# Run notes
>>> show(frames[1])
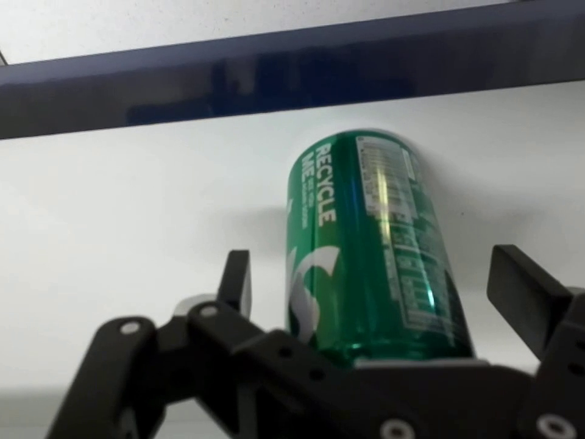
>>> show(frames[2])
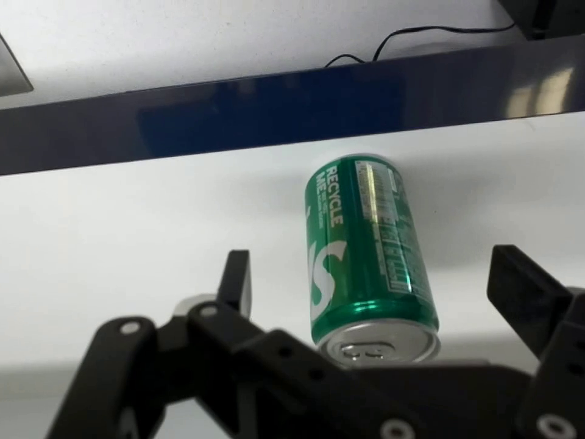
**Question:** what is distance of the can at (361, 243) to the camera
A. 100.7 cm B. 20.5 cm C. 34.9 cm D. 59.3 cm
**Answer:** B

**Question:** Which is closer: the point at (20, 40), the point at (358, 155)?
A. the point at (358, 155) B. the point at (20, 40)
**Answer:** A

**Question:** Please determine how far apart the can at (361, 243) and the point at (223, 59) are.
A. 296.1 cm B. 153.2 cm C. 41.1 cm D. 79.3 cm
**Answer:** D

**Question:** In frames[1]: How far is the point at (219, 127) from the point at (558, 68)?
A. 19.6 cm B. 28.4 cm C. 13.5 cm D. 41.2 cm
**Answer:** C

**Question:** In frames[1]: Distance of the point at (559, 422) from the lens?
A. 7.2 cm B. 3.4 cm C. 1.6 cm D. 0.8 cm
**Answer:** A

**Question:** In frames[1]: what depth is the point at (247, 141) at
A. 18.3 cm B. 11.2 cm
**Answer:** A

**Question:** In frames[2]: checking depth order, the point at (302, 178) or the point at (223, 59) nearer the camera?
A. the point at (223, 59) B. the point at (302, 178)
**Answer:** B

